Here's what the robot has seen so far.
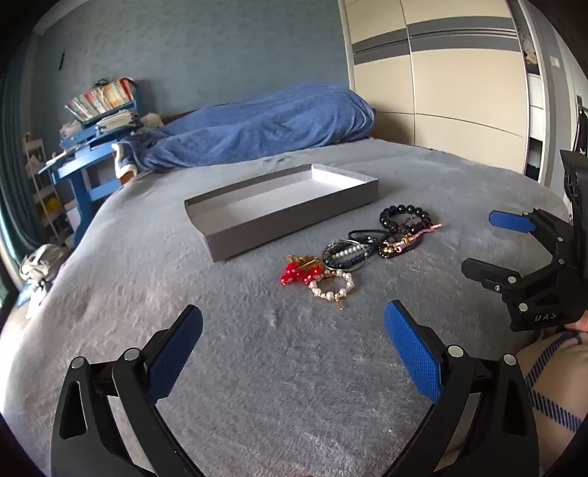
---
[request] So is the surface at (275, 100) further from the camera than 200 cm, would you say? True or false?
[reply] False
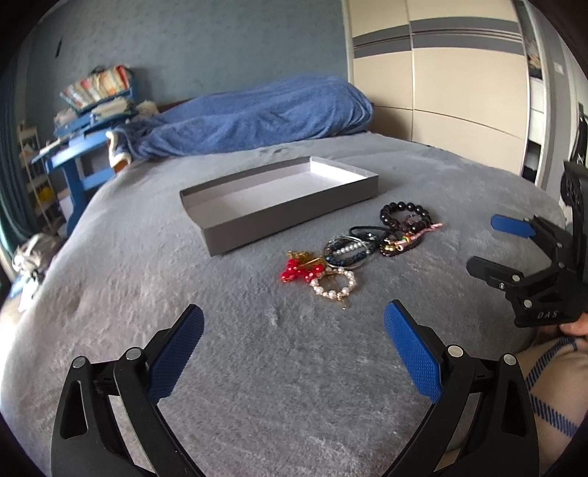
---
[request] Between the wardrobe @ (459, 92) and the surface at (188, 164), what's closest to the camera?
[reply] The surface at (188, 164)
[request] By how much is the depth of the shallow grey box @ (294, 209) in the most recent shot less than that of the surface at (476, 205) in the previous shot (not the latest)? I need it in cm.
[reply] 4.2 cm
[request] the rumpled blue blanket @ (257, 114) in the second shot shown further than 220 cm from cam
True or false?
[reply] False
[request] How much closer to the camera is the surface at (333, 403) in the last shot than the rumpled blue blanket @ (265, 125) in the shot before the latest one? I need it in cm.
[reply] 90.5 cm
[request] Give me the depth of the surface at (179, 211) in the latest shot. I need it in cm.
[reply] Around 36.6 cm
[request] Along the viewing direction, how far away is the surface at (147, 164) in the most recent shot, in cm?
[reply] Around 78.7 cm
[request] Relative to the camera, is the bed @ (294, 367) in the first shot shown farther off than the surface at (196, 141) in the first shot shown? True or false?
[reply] False
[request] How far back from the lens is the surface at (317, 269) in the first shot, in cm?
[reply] Around 21.5 cm
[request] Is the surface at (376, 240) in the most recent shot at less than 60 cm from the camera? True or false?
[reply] True
